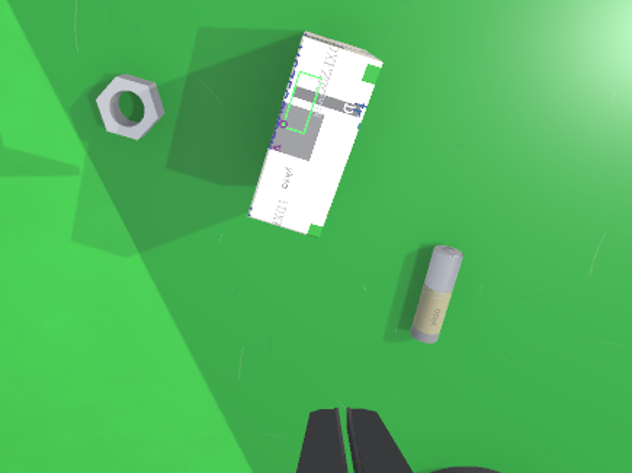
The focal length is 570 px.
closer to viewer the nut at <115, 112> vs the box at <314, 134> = box
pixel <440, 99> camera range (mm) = 269
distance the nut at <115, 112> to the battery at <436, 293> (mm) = 180
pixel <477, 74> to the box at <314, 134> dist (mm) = 104
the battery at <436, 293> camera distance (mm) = 289
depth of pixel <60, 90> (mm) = 265
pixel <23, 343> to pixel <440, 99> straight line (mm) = 265
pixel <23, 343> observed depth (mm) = 317
